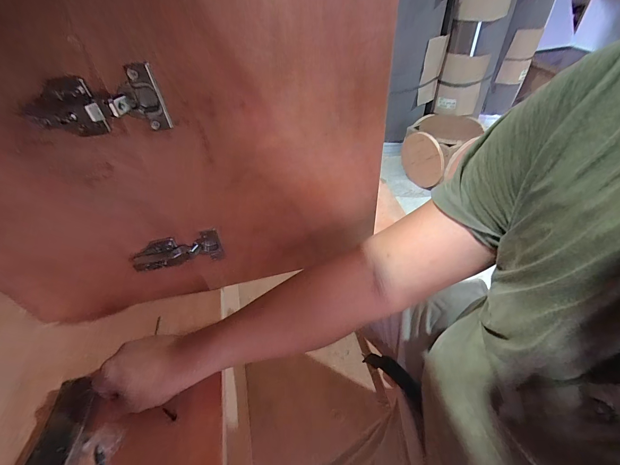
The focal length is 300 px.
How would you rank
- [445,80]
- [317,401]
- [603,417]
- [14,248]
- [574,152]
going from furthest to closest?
[445,80] → [317,401] → [14,248] → [574,152] → [603,417]

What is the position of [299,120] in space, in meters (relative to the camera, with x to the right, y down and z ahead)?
(-0.012, -0.125, 0.334)

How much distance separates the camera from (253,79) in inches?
11.77

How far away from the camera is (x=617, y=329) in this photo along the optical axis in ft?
0.57

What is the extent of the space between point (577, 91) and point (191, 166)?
355 millimetres

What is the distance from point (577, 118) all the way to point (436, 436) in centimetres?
33.6

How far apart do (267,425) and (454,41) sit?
173.0cm

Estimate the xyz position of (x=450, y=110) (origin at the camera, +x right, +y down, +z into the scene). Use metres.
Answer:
(0.786, -0.685, 1.684)

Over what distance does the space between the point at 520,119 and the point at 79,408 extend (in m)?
0.56

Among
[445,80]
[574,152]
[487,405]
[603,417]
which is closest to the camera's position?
[603,417]

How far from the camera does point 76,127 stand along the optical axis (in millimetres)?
300

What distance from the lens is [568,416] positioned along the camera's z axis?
200 millimetres

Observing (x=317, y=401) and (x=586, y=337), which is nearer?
(x=586, y=337)

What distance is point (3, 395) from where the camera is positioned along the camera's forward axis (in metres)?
0.38

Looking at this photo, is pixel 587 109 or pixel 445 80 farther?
pixel 445 80

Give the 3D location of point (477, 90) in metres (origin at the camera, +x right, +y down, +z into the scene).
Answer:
(0.903, -0.766, 1.621)

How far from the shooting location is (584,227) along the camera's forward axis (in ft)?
0.63

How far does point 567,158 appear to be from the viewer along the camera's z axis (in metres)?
0.20

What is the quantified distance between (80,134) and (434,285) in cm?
39.4

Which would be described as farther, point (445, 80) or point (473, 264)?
point (445, 80)

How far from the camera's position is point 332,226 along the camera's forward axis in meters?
0.47

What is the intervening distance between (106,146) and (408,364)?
49.3cm

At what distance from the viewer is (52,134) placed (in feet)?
0.98
